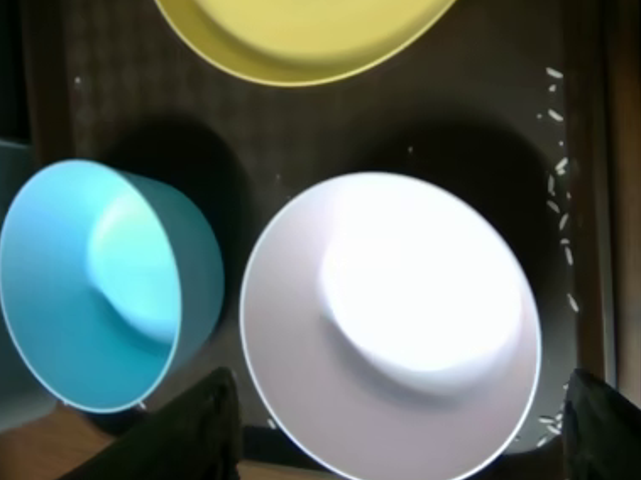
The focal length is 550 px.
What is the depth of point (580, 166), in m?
0.22
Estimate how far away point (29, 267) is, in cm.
28.3
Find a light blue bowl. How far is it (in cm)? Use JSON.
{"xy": [109, 250], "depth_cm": 30.5}
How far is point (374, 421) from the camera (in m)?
0.24
